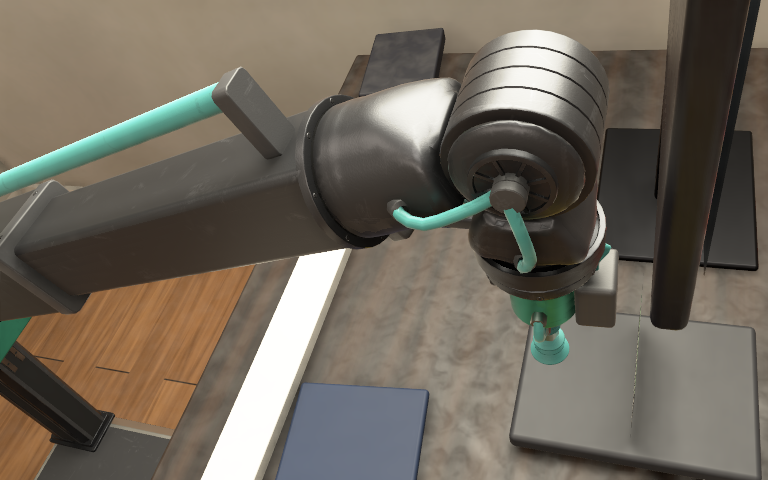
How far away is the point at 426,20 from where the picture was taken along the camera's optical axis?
1.608 meters

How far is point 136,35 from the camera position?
1.910m

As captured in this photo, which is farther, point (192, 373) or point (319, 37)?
point (192, 373)

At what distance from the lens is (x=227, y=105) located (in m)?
0.343

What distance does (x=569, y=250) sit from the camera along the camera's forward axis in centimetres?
32.3

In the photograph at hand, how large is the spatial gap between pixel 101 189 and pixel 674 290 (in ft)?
1.801

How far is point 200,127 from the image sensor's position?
84.41 inches

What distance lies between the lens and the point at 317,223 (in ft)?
1.136

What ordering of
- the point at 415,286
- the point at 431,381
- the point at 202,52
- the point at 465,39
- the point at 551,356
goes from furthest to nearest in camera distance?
1. the point at 202,52
2. the point at 465,39
3. the point at 415,286
4. the point at 431,381
5. the point at 551,356

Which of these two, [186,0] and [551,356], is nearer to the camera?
[551,356]

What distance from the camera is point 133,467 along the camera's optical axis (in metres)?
1.614

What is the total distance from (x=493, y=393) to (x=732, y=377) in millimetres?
312

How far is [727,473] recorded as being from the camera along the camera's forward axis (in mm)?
822

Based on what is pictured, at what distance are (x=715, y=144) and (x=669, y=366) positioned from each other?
18.11 inches

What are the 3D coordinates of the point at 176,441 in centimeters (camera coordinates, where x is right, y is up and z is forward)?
(-31.6, -30.7, 105.1)

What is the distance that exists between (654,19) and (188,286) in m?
1.608

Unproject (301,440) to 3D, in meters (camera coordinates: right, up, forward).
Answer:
(-0.118, -0.287, 0.989)

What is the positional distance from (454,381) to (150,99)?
1.507 meters

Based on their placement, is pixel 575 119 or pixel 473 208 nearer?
pixel 575 119

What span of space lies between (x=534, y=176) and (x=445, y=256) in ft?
2.903

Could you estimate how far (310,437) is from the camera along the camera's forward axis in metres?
0.989

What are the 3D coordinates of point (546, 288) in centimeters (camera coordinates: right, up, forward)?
(8.2, -2.4, 34.6)

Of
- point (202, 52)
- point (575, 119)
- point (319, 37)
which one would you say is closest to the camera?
point (575, 119)
